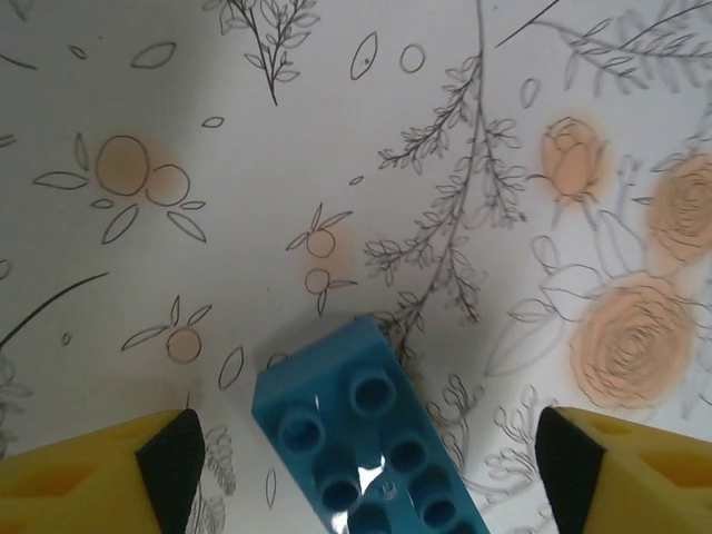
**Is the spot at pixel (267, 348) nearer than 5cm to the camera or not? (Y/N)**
N

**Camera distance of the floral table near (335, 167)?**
10.1cm

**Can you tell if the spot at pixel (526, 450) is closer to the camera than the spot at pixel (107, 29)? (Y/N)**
N

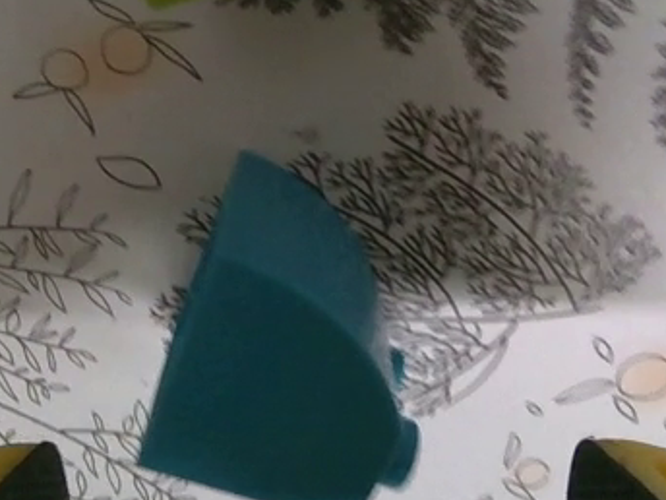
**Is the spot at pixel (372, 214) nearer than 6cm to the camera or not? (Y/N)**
N

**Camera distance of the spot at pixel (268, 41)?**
9.9cm

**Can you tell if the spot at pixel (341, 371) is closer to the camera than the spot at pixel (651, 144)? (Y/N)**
Y

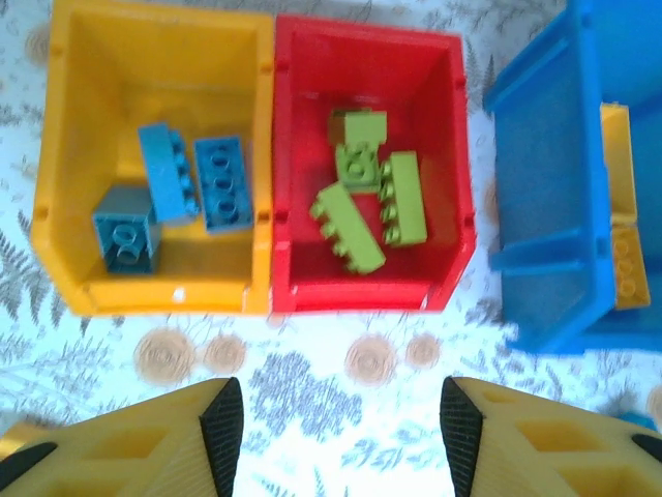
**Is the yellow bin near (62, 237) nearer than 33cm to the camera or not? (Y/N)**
Y

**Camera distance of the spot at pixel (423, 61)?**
27.1cm

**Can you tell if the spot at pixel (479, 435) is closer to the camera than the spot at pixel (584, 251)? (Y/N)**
Y

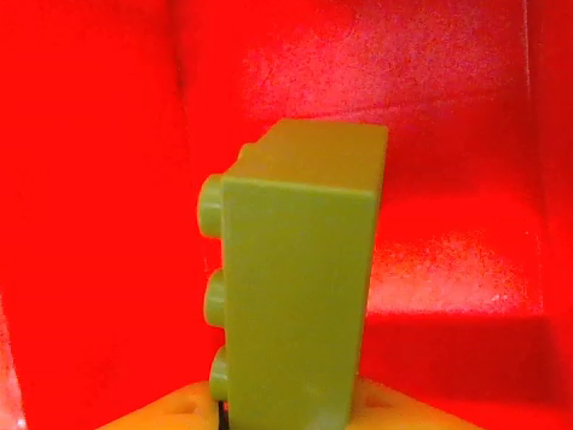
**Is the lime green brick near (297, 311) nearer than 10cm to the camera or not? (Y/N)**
Y

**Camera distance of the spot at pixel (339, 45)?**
13.3cm

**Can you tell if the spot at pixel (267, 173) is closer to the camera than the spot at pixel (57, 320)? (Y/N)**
Y

